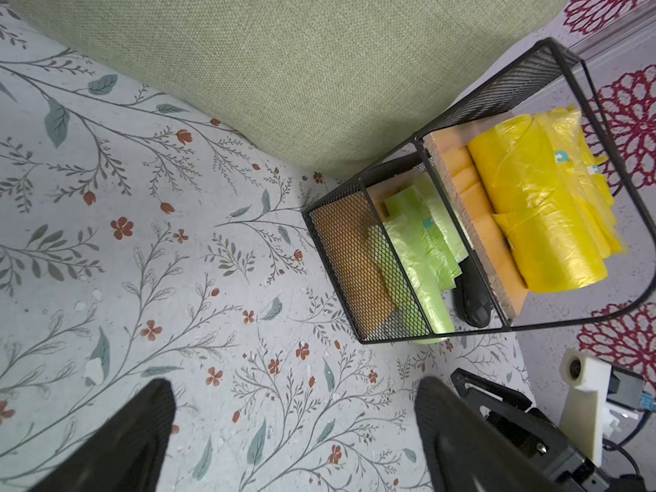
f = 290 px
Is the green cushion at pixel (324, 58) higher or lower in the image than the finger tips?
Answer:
Higher
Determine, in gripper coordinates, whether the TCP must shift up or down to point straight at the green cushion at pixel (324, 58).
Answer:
Up
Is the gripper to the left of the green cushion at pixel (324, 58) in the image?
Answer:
Yes
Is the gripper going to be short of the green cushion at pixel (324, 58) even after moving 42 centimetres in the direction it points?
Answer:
No
